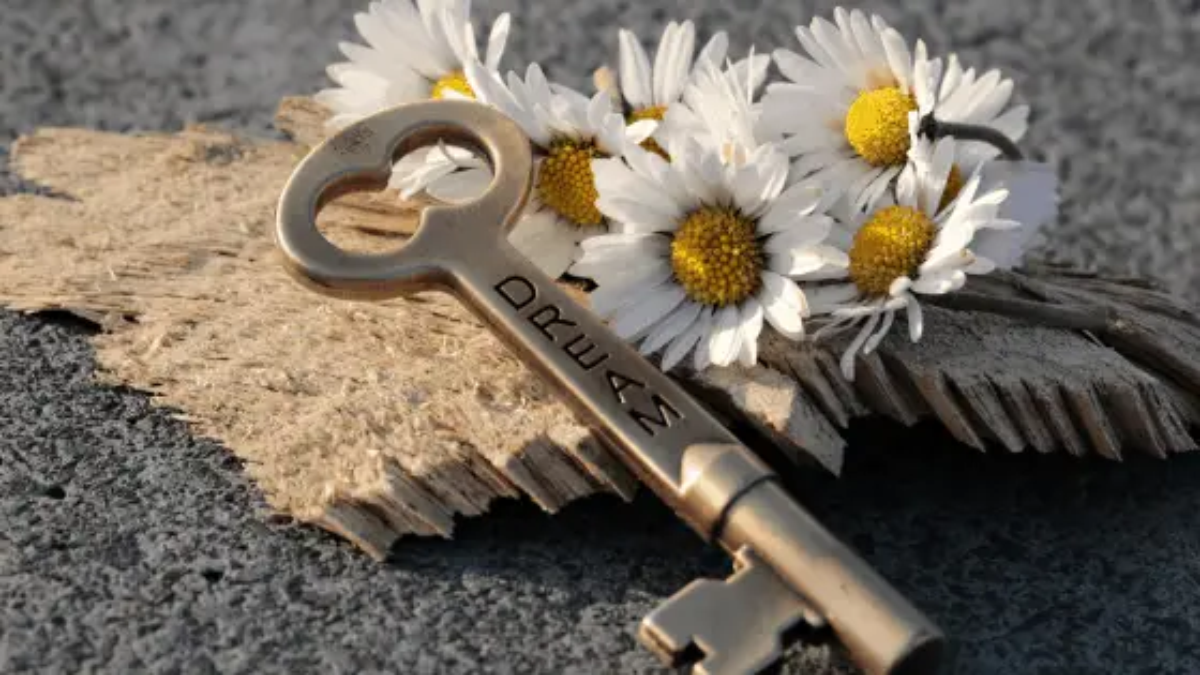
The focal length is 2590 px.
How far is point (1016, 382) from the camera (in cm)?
22.4
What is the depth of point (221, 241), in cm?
25.1
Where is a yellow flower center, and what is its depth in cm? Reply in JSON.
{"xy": [718, 256], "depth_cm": 22.2}
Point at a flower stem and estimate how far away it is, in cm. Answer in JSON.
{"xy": [971, 136], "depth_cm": 23.4}
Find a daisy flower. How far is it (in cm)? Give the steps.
Pixel: (703, 251)
Edge pixels: (581, 251), (843, 253)
Size in pixels = sqrt((843 - 581)^2 + (253 - 251)^2) = 262 px
True size: about 2.2 cm
Distance from the camera = focal length * true size / size in pixels = 2590 * 2.2 / 262 = 21.7 cm
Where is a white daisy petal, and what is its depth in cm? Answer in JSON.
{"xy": [635, 71], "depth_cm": 23.7}
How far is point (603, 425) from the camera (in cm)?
21.3
